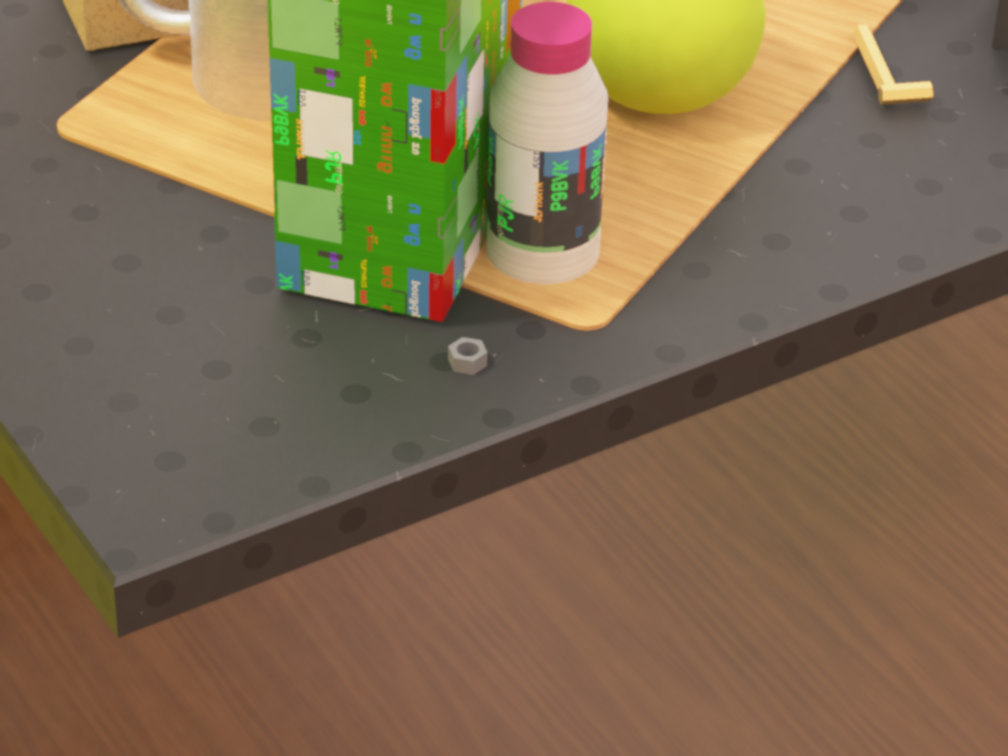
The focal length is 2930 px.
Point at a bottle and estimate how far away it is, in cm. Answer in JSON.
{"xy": [546, 149], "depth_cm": 109.1}
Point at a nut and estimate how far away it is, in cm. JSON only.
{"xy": [468, 355], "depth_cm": 109.8}
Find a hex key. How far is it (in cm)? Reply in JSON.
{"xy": [883, 75], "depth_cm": 123.7}
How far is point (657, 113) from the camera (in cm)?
121.0
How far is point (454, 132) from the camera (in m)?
1.068
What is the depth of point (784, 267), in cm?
114.6
